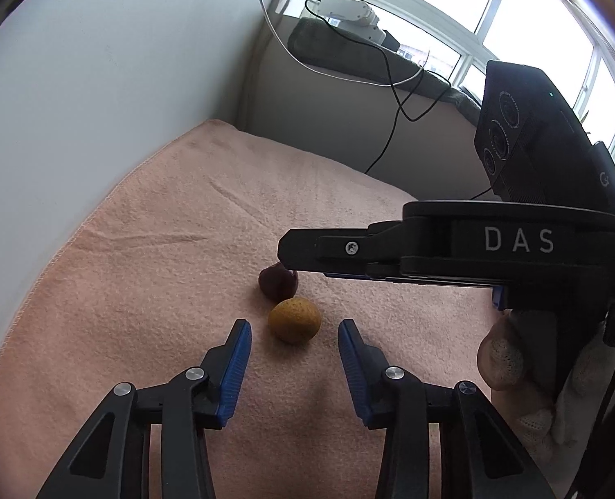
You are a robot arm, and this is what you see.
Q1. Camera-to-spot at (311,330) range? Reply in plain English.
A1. The spot at (311,330) has a depth from the camera of 4.9 in.

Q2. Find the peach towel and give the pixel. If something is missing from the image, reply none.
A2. (156,276)

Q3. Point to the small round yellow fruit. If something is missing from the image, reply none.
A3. (294,319)

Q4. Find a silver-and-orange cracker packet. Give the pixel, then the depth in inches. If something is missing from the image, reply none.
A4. none

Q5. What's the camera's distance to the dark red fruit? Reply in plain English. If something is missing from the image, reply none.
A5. In camera coordinates, the dark red fruit has a depth of 5.5 in.

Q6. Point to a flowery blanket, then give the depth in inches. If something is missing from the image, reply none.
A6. none

